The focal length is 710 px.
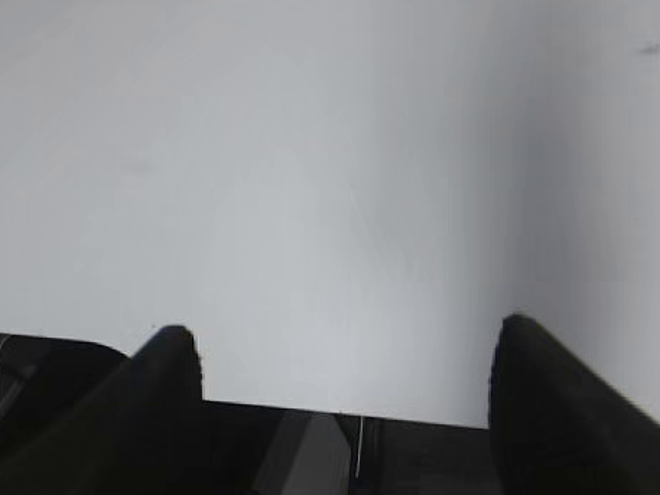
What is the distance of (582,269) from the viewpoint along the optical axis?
0.327 m

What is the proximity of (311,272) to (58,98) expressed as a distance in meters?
0.150

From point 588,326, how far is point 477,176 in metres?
0.088

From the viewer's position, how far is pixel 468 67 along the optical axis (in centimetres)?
32.3

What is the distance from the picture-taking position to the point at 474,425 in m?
0.342

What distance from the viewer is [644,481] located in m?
0.073

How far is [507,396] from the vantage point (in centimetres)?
10.8

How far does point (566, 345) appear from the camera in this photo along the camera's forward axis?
1.091 ft

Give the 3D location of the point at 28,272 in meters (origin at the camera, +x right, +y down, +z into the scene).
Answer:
(-0.152, 0.012, 0.365)

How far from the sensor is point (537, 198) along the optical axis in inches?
12.84

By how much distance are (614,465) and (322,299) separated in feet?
0.891

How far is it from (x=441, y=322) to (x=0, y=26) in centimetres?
25.8

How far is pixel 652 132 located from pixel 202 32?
0.213 metres

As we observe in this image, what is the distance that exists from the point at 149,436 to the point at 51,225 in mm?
292

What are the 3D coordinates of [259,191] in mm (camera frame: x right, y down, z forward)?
(-34, -27, 344)

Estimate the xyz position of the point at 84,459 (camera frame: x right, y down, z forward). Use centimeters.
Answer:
(-2.7, 2.3, 8.0)

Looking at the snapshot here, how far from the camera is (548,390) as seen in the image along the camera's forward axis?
0.306ft

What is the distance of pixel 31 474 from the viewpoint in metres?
0.078
